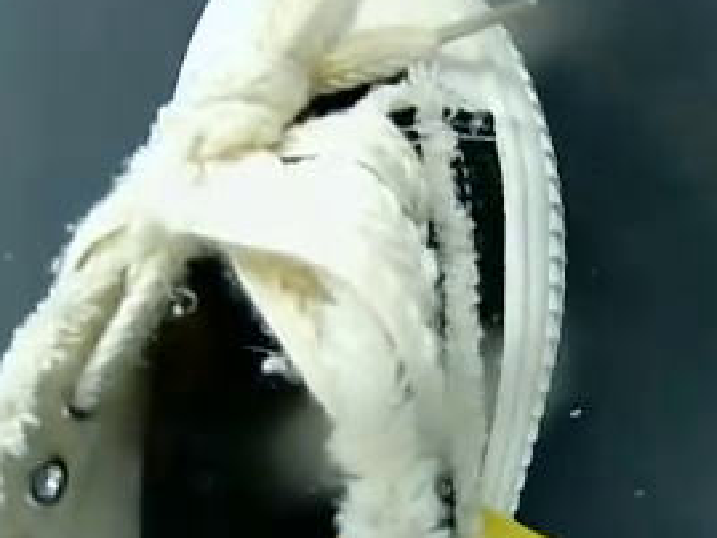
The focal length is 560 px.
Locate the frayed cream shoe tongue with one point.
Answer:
(393, 336)

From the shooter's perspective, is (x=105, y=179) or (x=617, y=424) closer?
(x=617, y=424)

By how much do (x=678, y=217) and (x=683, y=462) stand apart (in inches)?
3.37

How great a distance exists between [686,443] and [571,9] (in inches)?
6.23

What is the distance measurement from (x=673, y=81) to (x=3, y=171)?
0.259 metres

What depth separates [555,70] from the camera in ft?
0.564

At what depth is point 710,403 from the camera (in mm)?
161

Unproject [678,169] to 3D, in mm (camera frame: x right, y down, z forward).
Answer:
(107, -36, 166)

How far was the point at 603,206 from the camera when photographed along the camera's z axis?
0.168m

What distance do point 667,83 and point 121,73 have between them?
7.82 inches

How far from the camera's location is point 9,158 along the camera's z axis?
0.643 ft

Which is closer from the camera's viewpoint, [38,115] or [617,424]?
[617,424]

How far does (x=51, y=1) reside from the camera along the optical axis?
0.198 m

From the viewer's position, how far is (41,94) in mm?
195

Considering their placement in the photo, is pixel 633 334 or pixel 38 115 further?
pixel 38 115

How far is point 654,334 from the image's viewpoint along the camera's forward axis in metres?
0.164

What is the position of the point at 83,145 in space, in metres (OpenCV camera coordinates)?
(-0.105, -0.047, 0.191)

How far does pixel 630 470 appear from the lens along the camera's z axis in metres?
0.163
